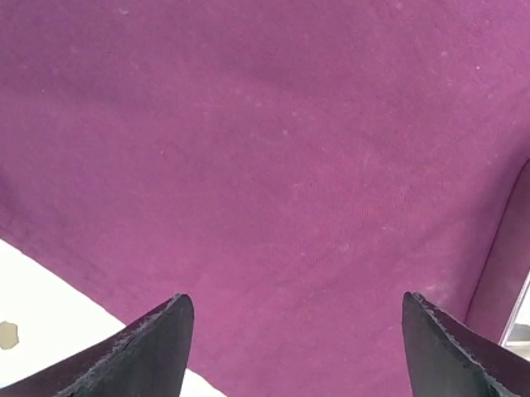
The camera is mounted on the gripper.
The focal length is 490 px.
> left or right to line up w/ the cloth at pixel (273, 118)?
left
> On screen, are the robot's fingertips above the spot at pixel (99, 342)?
yes
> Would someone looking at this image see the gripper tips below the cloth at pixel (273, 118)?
yes
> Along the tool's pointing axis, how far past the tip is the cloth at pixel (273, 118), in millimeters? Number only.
103
